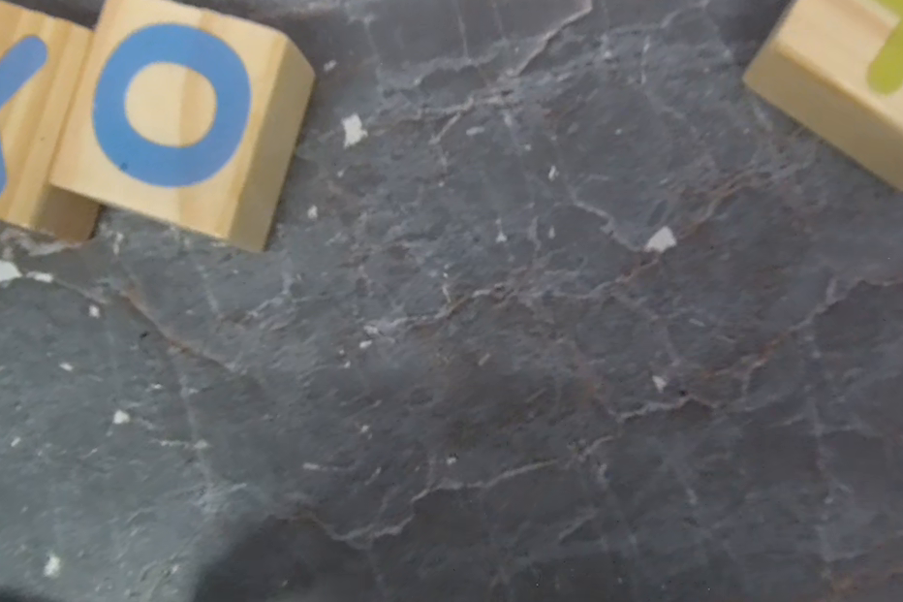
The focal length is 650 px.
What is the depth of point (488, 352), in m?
0.10
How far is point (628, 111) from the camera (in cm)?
10.5
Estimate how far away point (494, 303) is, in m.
0.10
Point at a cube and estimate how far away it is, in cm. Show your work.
Position in the image: (194, 91)
Endpoints: (155, 217), (218, 13)
Size in pixels = sqrt((218 - 155)^2 + (217 - 13)^2) = 214 px
True size: about 3.0 cm
Distance from the camera = focal length * true size / size in pixels = 650 * 3.0 / 214 = 9.1 cm
